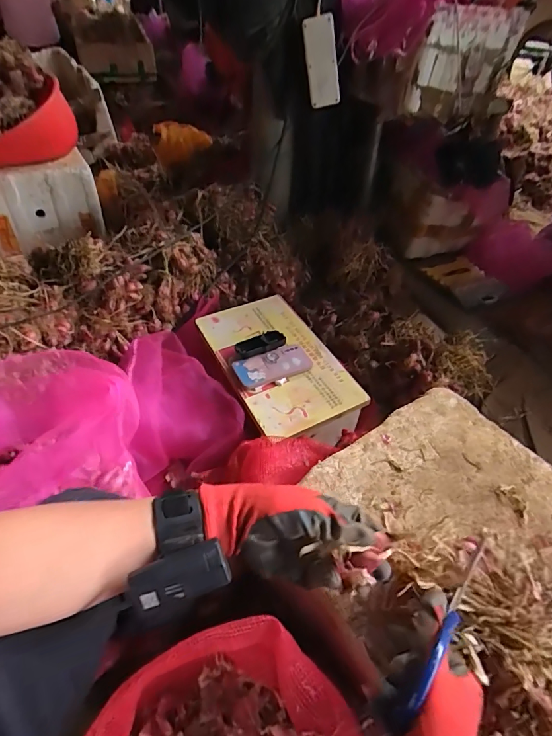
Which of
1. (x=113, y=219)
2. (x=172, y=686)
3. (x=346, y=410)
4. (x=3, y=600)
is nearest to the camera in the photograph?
(x=3, y=600)

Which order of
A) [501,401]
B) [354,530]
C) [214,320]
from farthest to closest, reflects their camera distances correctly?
1. [501,401]
2. [214,320]
3. [354,530]

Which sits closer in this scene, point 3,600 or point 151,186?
point 3,600

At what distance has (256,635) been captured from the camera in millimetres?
416

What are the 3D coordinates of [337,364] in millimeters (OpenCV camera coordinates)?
(136, -7, 920)

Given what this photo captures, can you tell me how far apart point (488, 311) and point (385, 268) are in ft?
1.455

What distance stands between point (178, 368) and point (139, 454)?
19.4cm

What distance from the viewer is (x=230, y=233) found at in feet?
4.136

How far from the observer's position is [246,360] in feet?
2.927

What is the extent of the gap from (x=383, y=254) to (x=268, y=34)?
66.4 cm

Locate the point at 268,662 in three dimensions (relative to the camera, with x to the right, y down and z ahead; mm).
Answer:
(-9, 330, 455)

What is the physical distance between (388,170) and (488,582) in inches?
62.20

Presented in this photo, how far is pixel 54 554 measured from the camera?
0.290 m

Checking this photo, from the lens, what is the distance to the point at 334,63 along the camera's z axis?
106.4 cm

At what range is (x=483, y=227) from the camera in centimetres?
163.0

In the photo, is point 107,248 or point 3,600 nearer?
point 3,600

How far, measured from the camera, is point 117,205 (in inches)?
64.99

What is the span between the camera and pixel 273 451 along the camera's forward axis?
696mm

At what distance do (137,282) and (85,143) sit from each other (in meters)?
1.156

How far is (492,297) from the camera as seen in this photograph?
146.1cm

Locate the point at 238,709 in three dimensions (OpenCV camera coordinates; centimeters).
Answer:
(-3.8, 35.2, 41.8)

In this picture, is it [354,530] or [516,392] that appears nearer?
[354,530]

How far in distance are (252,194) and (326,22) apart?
1.633 ft
